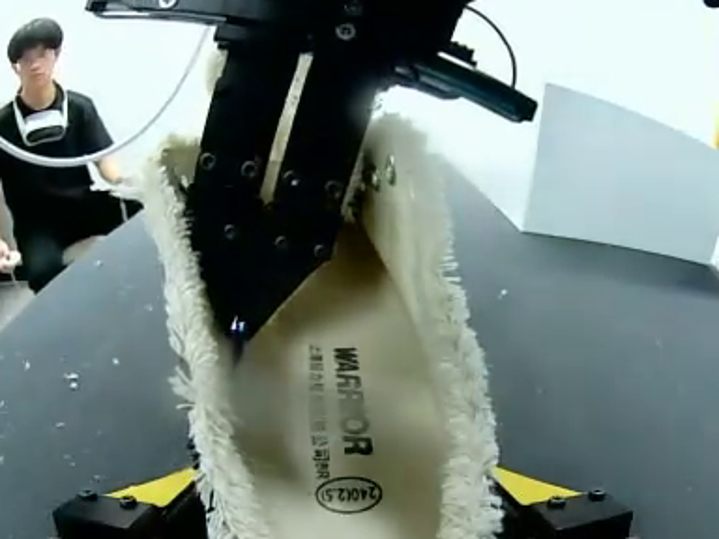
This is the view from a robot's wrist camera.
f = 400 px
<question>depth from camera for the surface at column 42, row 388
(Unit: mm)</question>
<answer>140 mm from the camera.</answer>
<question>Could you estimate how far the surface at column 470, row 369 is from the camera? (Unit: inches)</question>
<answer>Close to 3.4 in.</answer>
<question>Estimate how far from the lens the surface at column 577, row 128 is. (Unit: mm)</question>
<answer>About 298 mm from the camera.</answer>
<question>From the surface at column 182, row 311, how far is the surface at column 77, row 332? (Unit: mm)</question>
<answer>I get 147 mm.</answer>
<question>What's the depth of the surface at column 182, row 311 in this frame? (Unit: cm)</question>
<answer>About 9.2 cm from the camera.</answer>
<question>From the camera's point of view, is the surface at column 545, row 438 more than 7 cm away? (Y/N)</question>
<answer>Y.</answer>
